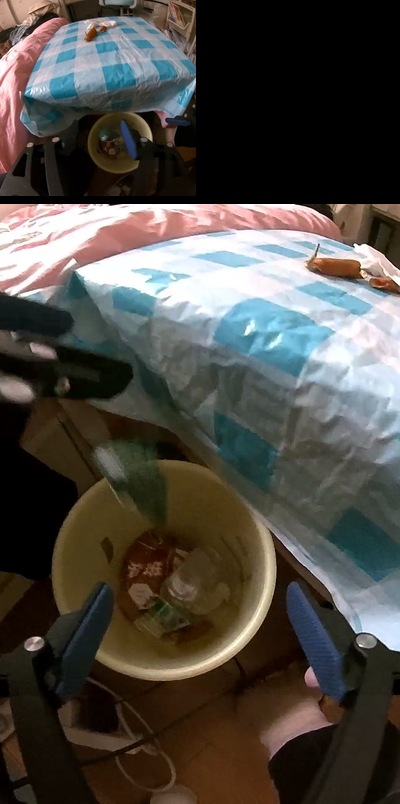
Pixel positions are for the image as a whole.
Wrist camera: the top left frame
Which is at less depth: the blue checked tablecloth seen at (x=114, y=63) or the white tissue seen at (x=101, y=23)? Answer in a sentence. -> Of the blue checked tablecloth seen at (x=114, y=63) and the white tissue seen at (x=101, y=23), the camera is closer to the blue checked tablecloth.
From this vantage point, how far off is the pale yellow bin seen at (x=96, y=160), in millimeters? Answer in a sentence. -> The z-distance from the camera to the pale yellow bin seen at (x=96, y=160) is 249mm.
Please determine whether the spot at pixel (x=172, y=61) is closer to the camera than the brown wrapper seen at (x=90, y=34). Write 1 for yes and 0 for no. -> 1
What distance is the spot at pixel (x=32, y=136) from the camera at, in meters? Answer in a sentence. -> In this image, the depth of the spot at pixel (x=32, y=136) is roughly 0.172m.
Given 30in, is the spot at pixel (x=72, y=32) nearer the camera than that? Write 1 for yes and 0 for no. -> 1
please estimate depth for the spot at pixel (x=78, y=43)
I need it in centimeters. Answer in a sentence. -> The z-distance from the camera to the spot at pixel (x=78, y=43) is 25.4cm.
